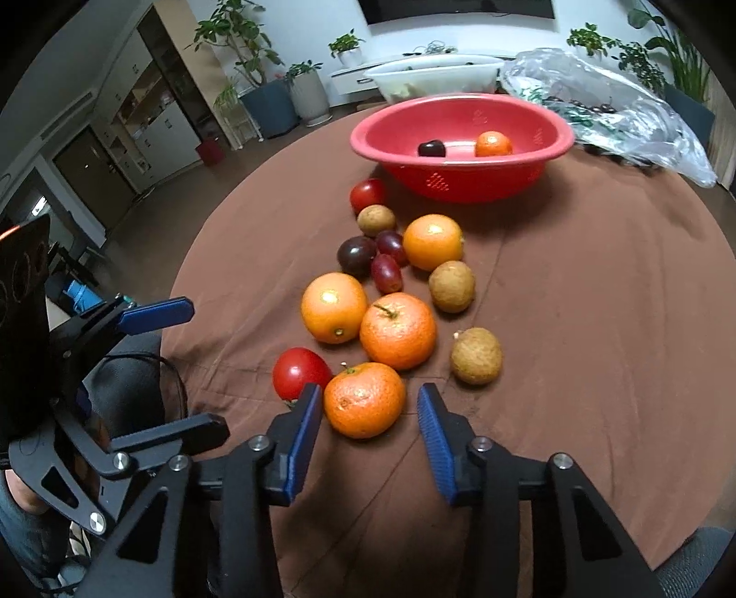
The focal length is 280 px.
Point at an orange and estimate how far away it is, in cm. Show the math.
Pixel: (333, 301)
Opposite edges: (320, 341), (344, 274)
Size in pixels = √((344 - 320)² + (341 - 274)²) = 71 px
Real size ≈ 3.8 cm
Distance = focal length × real size / size in pixels = 280 × 3.8 / 71 = 15.0 cm
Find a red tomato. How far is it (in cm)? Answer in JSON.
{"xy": [300, 366], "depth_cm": 13.2}
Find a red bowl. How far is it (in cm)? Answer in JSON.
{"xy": [389, 138], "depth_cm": 23.9}
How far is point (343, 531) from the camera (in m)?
0.106
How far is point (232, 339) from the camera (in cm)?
19.1
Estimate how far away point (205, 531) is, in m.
0.051
